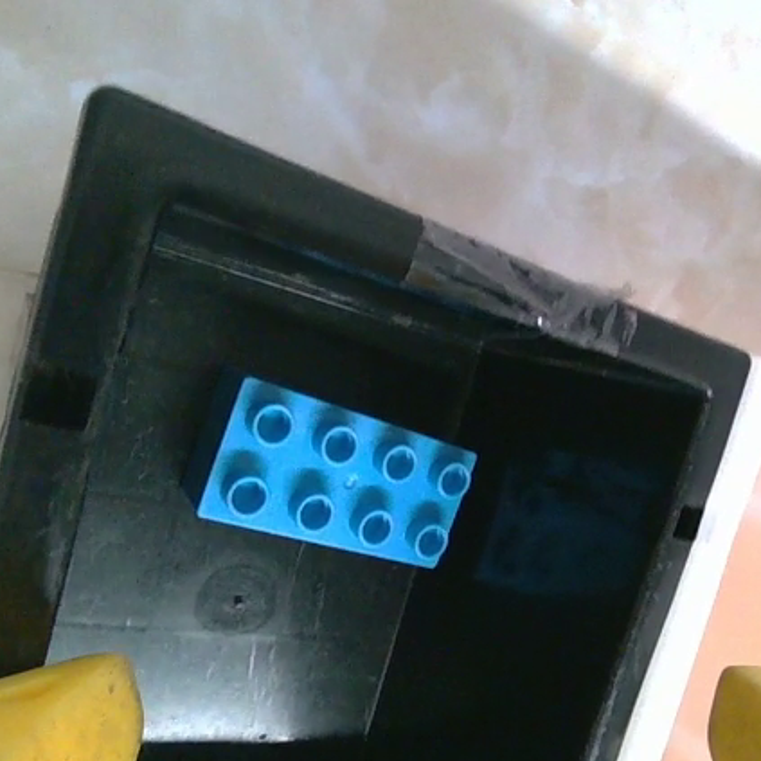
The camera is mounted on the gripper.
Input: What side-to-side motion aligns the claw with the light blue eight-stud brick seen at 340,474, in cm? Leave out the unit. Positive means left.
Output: 1.9
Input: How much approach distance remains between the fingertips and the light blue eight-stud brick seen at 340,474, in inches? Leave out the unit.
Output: 2.8
